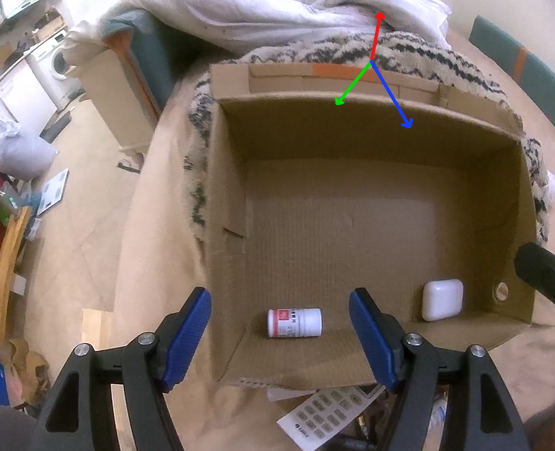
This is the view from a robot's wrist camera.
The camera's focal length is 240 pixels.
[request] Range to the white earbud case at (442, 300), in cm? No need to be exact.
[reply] 20
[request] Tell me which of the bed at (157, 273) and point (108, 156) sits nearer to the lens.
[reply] bed at (157, 273)
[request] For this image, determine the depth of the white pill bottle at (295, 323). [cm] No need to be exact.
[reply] 20
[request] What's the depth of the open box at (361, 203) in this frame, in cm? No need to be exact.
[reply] 24
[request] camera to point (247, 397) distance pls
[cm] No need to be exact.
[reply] 19
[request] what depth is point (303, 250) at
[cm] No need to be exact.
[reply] 23
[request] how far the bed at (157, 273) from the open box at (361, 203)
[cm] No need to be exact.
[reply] 24
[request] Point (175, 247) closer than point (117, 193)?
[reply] yes
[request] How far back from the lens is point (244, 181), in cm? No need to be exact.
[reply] 23
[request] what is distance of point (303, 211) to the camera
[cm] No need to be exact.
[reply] 24
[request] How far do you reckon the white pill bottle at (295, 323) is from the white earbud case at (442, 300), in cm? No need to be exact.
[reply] 16
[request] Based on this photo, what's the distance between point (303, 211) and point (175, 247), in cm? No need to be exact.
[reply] 15
